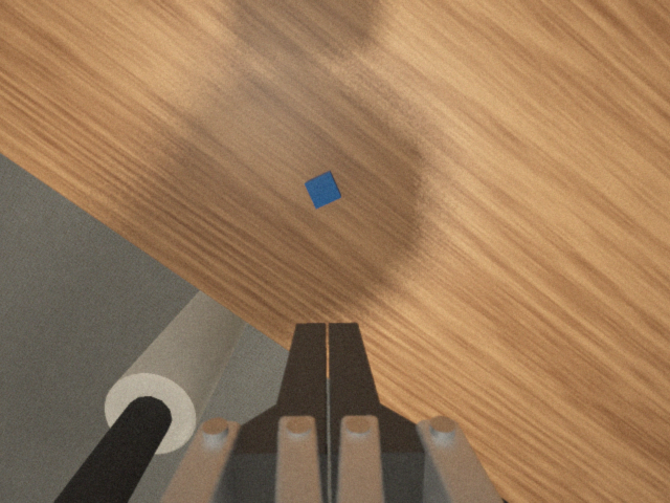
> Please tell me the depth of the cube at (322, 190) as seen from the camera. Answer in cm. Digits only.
35.7
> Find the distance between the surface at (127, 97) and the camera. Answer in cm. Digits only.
36.2
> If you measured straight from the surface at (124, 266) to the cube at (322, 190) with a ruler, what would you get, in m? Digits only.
1.128
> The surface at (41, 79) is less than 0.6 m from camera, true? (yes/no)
yes
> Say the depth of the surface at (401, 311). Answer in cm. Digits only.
40.7
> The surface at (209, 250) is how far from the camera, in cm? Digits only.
39.5
